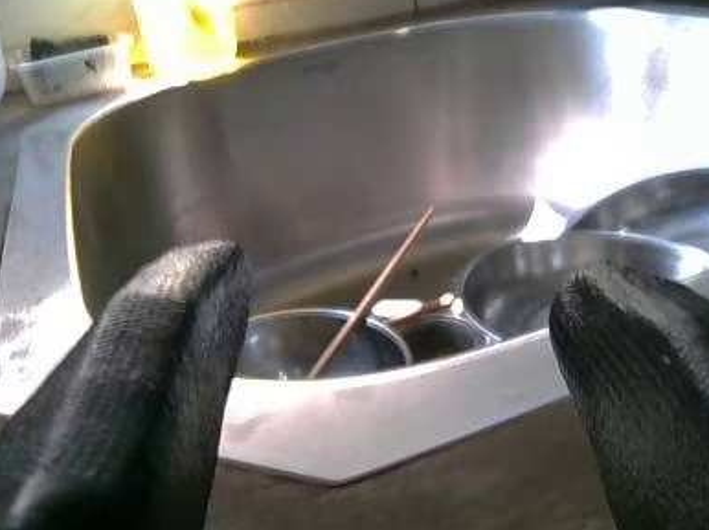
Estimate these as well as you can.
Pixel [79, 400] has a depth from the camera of 6.5 cm.
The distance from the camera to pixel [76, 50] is 59.7 cm.
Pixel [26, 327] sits 24.5 cm from the camera.
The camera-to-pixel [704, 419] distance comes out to 7.0 cm.
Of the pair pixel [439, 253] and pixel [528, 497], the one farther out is pixel [439, 253].
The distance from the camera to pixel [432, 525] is 14.8 cm.
